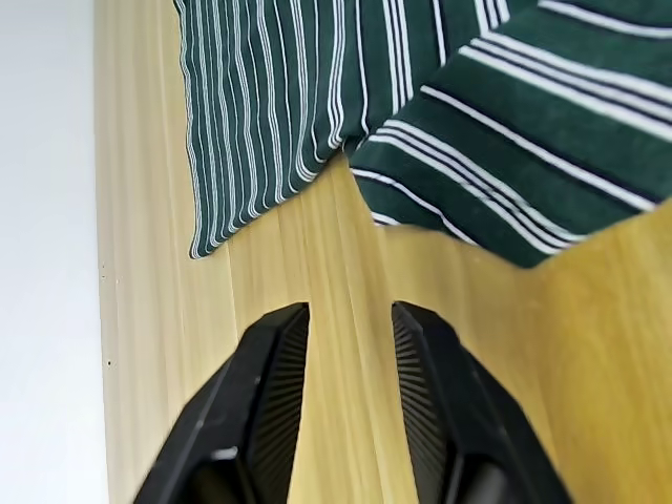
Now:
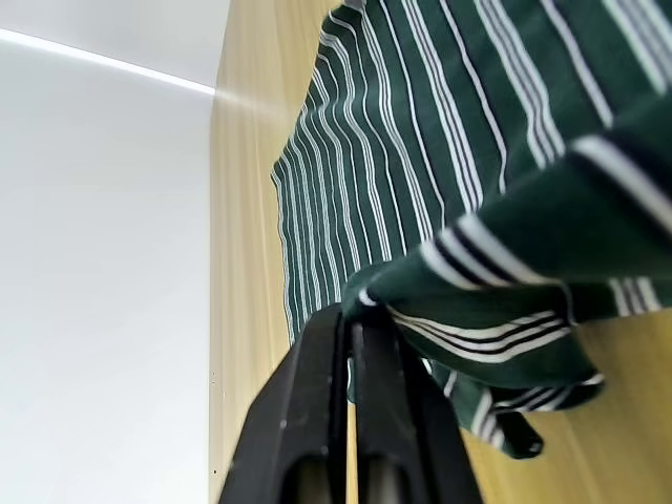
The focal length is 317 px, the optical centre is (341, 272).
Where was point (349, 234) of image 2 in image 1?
[262, 38]
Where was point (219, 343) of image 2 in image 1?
[113, 221]
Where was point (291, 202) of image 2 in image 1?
[197, 26]
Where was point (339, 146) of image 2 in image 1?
out of view
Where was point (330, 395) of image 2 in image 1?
on the gripper
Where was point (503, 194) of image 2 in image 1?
moved
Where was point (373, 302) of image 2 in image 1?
moved
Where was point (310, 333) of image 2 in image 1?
on the gripper
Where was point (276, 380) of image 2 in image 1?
on the gripper
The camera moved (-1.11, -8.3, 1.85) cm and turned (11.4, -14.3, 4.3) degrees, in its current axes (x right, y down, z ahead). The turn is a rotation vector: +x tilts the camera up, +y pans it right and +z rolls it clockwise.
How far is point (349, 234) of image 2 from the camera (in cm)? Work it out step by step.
In image 1: (262, 38)
Lens distortion: small
Corrected for the turn = (262, 38) rotated by (-11.4, 14.3, -4.3) degrees = (334, 132)
Disparity in y = 132 - 234 = -102 px
Pixels from centre = 132 - 272 = -140 px
Depth = (focal length · move down - pixels from centre · move ahead) / disparity = (317 · (-8.3) - (-140) · 1.85) / (-102) = (-2631.1 - (-259)) / (-102) = -2372.1 / (-102) = 23.3 cm
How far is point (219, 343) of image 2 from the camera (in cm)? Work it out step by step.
In image 1: (113, 221)
Lens distortion: small
Corrected for the turn = (113, 221) rotated by (-11.4, 14.3, -4.3) degrees = (217, 299)
Disparity in y = 299 - 343 = -44 px
Pixels from centre = 299 - 272 = 27 px
Depth = (focal length · move down - pixels from centre · move ahead) / disparity = (317 · (-8.3) - 27 · 1.85) / (-44) = (-2631.1 - 49.95) / (-44) = -2681.05 / (-44) = 60.9 cm
